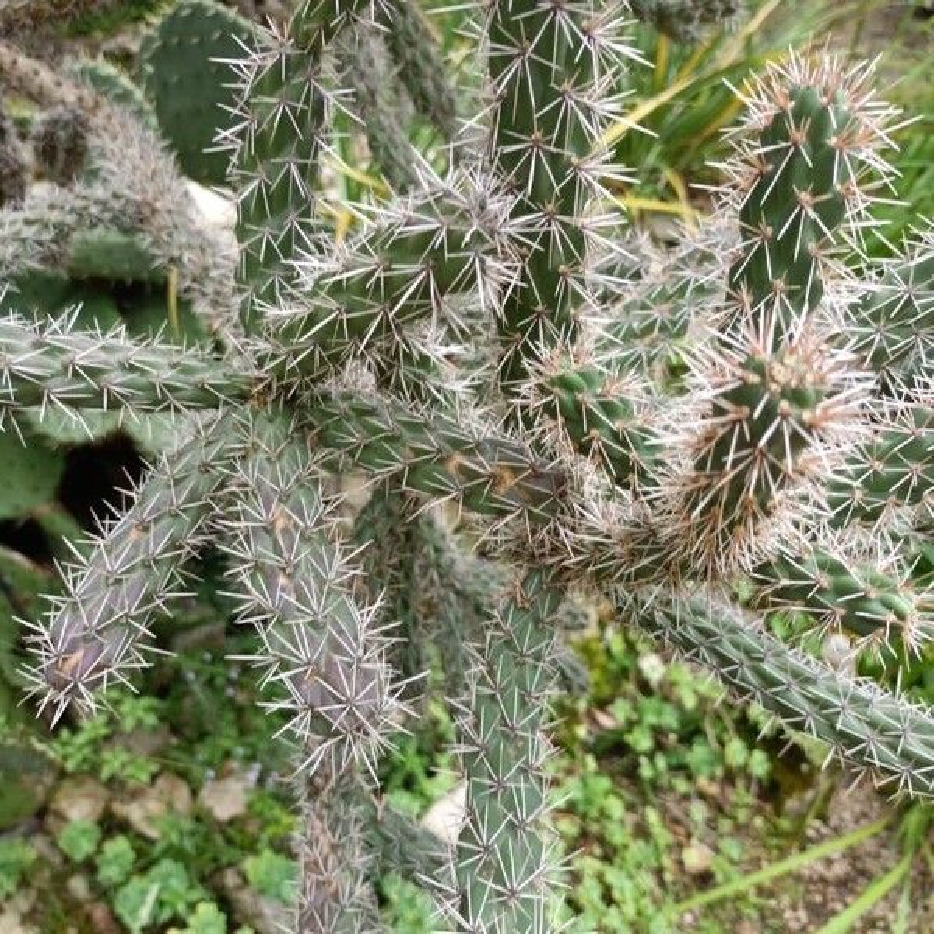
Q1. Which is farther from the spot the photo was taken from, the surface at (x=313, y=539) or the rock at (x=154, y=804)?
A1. The rock at (x=154, y=804) is deeper.

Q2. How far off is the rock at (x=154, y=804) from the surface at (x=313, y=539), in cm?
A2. Somewhere around 33.4 centimetres.

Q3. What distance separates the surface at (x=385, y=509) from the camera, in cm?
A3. 101.3 centimetres.

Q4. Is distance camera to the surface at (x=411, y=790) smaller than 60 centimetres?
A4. no

